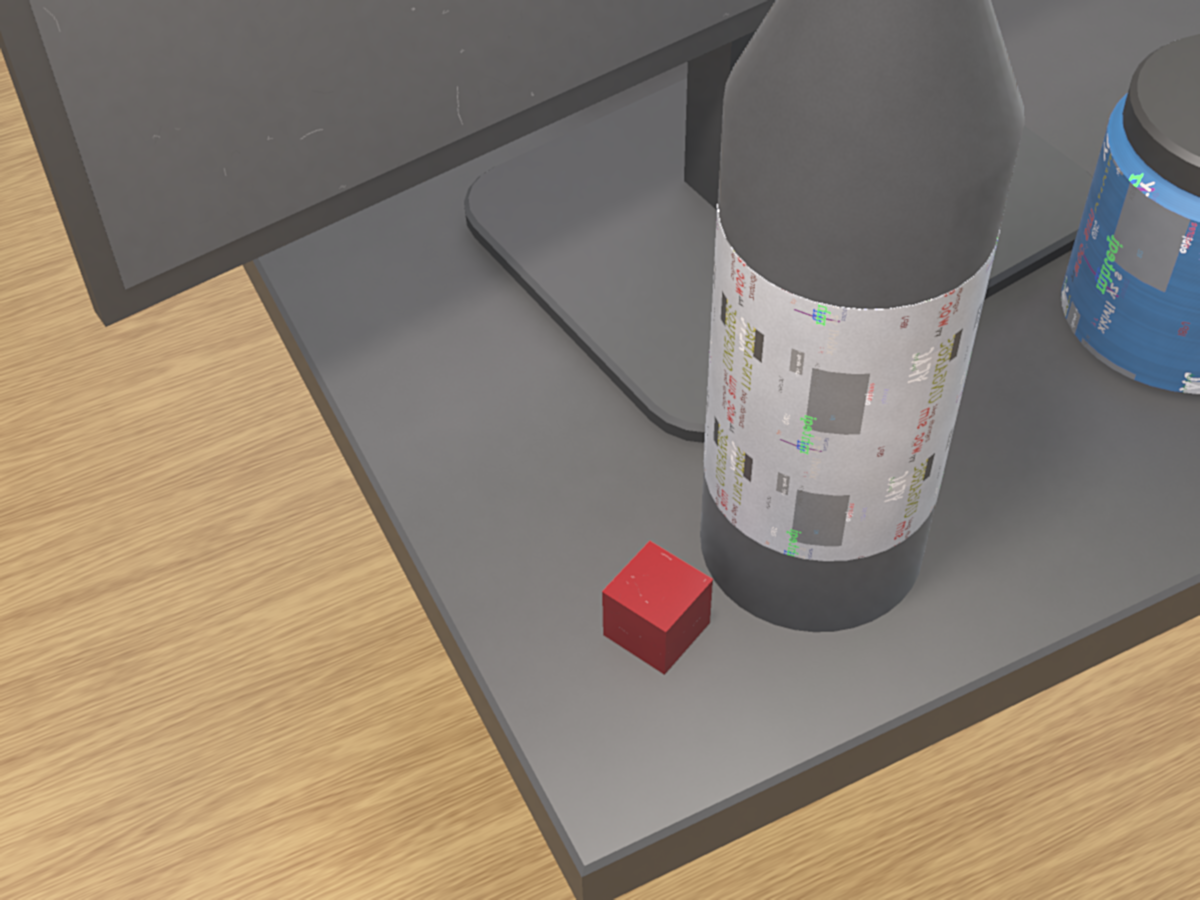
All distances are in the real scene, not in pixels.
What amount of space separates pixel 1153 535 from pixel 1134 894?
31.10 inches

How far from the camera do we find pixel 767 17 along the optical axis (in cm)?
40.5

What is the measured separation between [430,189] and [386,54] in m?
0.195

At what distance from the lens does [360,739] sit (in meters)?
1.348

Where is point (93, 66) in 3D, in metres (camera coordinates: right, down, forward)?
(-0.132, -0.100, 0.428)

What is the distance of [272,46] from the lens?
457 millimetres

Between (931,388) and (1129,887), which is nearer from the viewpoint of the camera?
(931,388)

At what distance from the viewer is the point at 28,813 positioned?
1309 millimetres

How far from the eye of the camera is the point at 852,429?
45.8 cm

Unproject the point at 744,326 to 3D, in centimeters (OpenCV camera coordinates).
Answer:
(4.0, -3.4, 44.8)

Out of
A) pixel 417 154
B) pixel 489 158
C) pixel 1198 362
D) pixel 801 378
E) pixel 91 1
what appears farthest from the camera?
pixel 489 158

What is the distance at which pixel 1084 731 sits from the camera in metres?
1.343

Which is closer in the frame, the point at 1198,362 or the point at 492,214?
the point at 1198,362

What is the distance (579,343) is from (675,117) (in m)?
0.131

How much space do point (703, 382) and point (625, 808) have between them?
0.549 ft

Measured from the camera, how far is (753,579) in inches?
20.73

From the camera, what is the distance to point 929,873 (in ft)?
4.152
